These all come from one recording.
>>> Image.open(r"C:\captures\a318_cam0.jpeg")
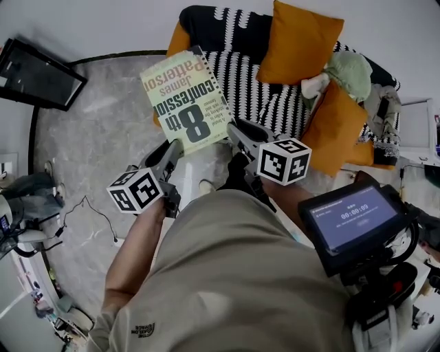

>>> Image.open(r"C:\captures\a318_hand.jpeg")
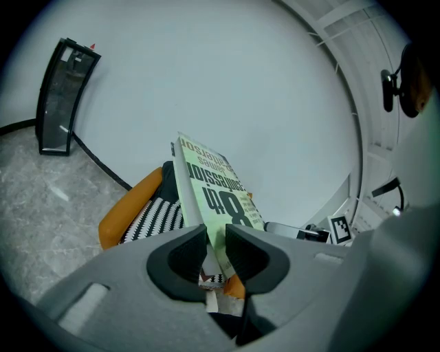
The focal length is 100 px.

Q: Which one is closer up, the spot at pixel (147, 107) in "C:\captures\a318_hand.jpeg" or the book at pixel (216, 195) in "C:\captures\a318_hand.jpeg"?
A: book at pixel (216, 195) in "C:\captures\a318_hand.jpeg"
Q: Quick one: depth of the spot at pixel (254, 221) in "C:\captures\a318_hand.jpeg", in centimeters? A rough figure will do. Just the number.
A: 16
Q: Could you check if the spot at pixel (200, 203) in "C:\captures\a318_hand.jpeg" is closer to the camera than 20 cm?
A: Yes.
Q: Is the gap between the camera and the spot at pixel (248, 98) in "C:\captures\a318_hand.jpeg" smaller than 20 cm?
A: No.
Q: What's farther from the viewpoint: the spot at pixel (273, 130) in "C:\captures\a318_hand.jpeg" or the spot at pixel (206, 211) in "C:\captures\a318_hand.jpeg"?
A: spot at pixel (273, 130) in "C:\captures\a318_hand.jpeg"
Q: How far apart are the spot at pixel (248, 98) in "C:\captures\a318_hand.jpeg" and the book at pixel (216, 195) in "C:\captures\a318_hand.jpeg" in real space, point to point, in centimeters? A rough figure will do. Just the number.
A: 46
